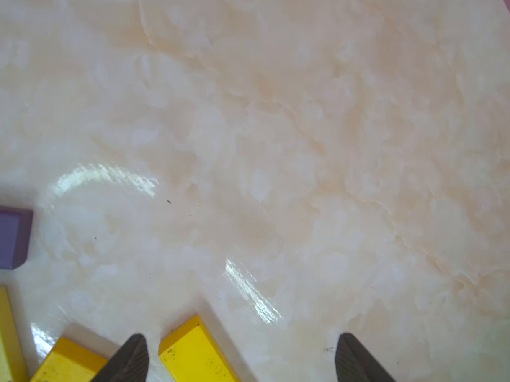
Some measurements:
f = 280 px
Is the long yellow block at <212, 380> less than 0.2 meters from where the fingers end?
Yes.

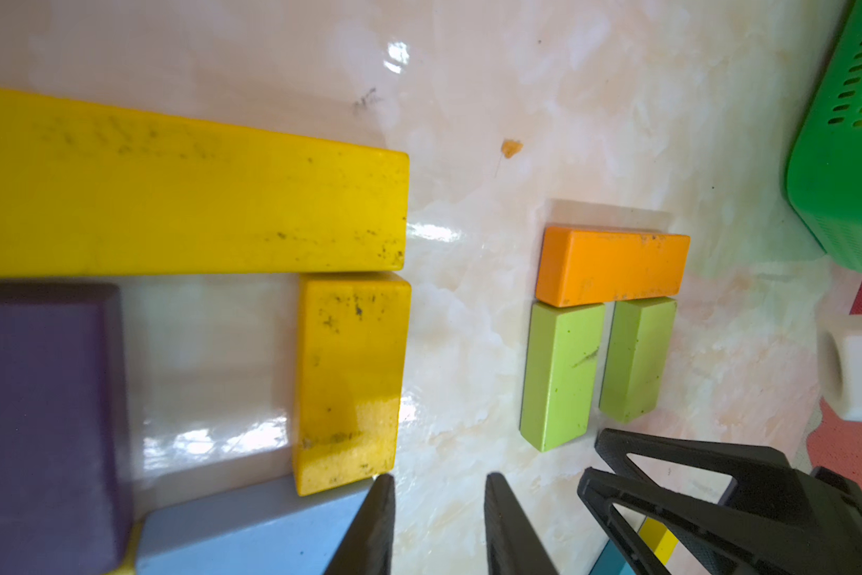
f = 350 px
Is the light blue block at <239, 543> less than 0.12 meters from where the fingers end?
Yes.

